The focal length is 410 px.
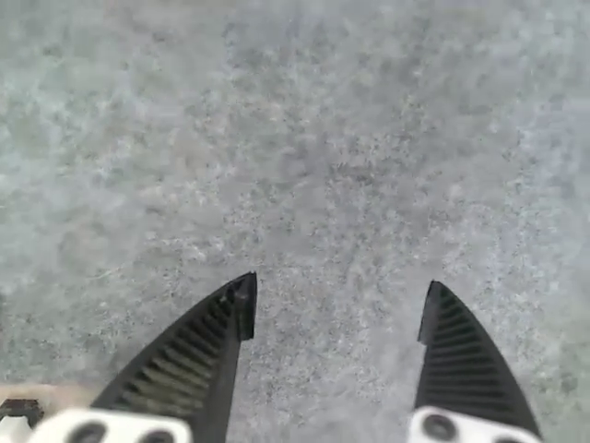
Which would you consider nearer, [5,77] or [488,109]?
[5,77]

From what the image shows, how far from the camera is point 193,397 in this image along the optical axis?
0.085 meters

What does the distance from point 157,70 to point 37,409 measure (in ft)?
0.546

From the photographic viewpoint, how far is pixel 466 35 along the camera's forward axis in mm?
215

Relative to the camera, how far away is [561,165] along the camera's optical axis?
0.783ft

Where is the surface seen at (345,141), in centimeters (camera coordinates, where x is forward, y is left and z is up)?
(21.0, -2.1, 4.1)

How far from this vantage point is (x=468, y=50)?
0.216 metres

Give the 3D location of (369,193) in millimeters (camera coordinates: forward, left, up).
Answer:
(217, -34, 15)

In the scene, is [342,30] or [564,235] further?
[564,235]

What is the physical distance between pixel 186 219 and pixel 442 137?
13.9 centimetres

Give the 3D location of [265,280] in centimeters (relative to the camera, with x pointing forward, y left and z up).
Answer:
(21.3, 1.9, -3.0)

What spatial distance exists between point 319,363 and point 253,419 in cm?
4.6

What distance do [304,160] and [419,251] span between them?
8.2 centimetres

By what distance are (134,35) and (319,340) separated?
0.173 metres

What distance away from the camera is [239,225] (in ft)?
0.673

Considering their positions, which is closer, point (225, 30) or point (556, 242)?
point (225, 30)

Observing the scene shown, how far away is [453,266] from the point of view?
0.235 metres

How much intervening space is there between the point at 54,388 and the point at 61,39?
159mm

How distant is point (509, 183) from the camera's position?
0.766 ft

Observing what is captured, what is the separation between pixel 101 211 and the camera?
192 millimetres

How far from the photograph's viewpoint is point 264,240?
209 mm
